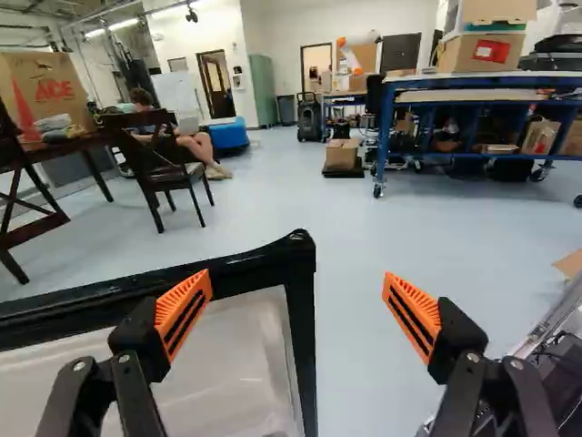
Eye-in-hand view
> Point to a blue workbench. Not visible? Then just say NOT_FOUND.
(386, 137)
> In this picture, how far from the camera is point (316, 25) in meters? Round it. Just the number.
5.5
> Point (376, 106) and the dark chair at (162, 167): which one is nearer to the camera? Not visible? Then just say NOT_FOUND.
dark chair at (162, 167)
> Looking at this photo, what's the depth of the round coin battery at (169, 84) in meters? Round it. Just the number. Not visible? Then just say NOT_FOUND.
NOT_FOUND
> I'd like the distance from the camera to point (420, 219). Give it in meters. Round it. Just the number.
1.8
